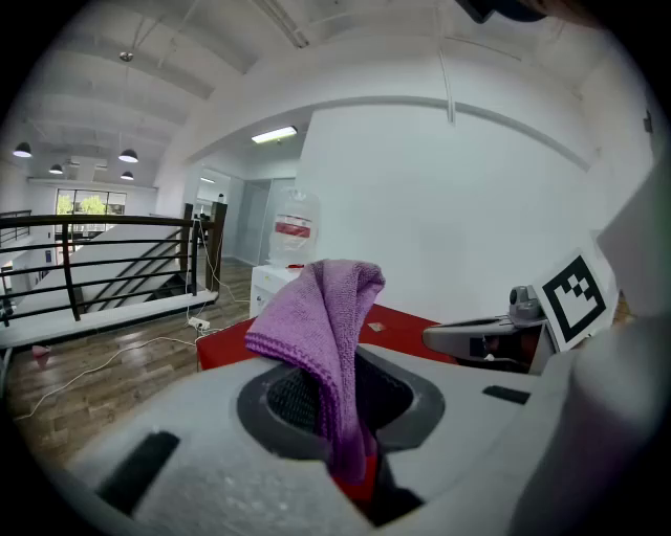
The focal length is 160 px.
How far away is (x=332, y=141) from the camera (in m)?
0.999

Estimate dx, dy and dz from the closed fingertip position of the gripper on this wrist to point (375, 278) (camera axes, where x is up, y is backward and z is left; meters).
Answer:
(0.045, -0.006, -0.022)

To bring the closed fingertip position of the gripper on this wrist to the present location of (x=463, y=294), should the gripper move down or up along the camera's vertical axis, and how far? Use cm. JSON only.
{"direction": "down", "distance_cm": 10.4}

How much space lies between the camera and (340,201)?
99.6 centimetres

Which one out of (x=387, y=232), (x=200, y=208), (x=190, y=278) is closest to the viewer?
(x=387, y=232)

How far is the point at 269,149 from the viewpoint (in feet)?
10.616

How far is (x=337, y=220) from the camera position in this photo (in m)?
1.010

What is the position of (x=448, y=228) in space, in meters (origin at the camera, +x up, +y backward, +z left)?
(0.219, -0.775, -0.633)

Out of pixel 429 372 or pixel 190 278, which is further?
pixel 190 278

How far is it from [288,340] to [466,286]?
40.03 inches

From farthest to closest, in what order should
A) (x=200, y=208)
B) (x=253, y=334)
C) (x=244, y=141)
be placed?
(x=200, y=208) → (x=244, y=141) → (x=253, y=334)

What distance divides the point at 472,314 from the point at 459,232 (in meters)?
0.481

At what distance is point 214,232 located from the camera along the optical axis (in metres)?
1.690

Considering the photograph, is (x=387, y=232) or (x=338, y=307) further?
(x=387, y=232)

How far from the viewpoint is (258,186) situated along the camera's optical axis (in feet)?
12.807

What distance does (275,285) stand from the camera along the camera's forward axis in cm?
81.8

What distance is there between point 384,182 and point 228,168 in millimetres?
4458

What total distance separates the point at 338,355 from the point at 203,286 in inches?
106.95

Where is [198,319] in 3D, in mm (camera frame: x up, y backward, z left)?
(-581, -1370, 1512)

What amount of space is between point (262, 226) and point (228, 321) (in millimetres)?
2938

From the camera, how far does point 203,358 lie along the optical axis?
0.309 m

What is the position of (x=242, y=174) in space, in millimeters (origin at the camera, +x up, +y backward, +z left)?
(2630, -3708, 2637)

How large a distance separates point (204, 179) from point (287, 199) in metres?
4.259

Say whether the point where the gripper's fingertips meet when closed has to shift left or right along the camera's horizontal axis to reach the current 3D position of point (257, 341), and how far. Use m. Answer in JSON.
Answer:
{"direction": "left", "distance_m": 0.053}

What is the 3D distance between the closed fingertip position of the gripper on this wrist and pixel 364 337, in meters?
0.522

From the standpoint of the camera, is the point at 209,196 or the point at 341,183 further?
the point at 209,196

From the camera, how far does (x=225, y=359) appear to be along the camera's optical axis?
1.048 ft
